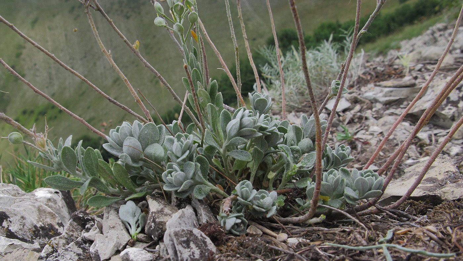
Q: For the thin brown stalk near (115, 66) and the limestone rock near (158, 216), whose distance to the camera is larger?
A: thin brown stalk
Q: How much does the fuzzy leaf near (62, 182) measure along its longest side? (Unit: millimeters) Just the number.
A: 23
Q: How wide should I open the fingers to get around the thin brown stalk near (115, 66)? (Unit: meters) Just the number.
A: 0.003
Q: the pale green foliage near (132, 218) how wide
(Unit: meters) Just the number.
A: 0.014
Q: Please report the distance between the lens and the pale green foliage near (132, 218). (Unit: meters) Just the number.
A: 0.187
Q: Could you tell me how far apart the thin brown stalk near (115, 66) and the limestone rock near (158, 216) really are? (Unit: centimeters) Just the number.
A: 10.5
